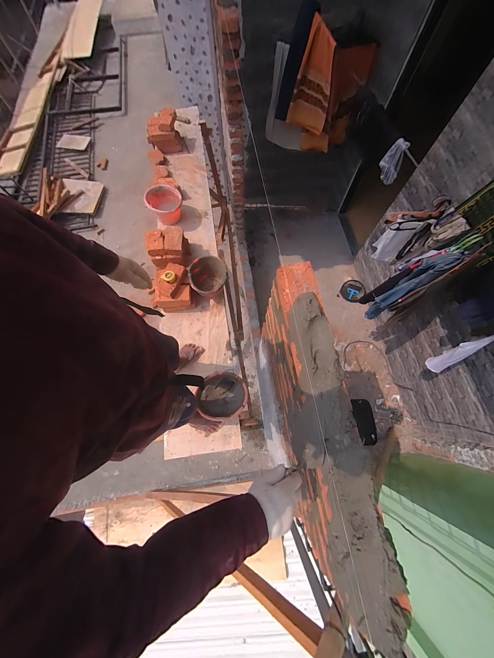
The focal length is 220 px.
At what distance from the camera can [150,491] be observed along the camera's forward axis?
2089 millimetres

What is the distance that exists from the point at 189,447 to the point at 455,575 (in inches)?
50.95

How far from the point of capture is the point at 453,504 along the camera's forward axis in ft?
3.726

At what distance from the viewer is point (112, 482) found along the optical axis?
2.111 meters

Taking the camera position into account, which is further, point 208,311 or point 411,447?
point 411,447

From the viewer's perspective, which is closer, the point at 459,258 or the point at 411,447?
the point at 459,258

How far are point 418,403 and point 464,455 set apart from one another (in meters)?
0.513

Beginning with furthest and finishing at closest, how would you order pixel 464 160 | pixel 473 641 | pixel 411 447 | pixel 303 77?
pixel 411 447 → pixel 303 77 → pixel 464 160 → pixel 473 641

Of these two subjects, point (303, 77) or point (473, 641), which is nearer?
point (473, 641)

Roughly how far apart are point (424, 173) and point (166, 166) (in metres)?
1.986

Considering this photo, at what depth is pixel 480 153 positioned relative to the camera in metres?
1.312

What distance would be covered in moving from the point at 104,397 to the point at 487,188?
204.4cm

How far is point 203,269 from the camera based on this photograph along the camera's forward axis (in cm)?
141.4

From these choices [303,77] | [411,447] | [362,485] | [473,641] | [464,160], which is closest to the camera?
[362,485]

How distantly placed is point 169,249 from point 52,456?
131.9 centimetres

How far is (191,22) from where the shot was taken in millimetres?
1731

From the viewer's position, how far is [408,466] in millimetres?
1715

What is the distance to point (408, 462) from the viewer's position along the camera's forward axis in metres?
1.787

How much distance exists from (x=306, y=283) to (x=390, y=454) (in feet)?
7.030

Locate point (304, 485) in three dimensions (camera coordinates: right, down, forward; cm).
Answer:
(18.0, 48.6, 69.2)

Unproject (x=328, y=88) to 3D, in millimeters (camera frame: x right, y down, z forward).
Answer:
(584, -1729, 1595)

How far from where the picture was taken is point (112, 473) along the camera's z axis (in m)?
2.162

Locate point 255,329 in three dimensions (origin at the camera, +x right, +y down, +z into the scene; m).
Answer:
(0.093, 0.005, 2.396)
